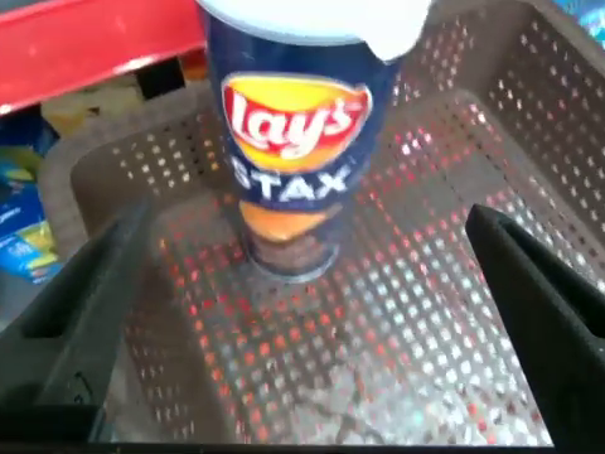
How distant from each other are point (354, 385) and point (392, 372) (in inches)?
1.03

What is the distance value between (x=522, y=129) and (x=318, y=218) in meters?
0.230

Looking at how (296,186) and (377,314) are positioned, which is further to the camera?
(377,314)

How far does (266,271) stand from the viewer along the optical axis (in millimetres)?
273

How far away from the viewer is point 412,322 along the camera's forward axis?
28.2 cm

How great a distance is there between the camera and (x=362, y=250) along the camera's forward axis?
0.296 m

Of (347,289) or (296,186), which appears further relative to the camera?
(347,289)

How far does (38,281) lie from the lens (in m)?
0.510

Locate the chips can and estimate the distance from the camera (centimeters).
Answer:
(298,139), 13.1 centimeters

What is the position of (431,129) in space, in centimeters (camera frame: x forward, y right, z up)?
(33.3, 10.3, 7.8)

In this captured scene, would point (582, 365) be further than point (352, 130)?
No

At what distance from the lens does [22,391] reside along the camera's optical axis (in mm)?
63

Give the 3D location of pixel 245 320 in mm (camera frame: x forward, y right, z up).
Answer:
(271, -38, -62)

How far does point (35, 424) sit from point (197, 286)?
0.707ft

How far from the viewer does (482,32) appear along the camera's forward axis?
30.3 centimetres

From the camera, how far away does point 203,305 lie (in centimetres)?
27.0

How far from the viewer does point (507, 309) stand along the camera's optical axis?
0.104 m
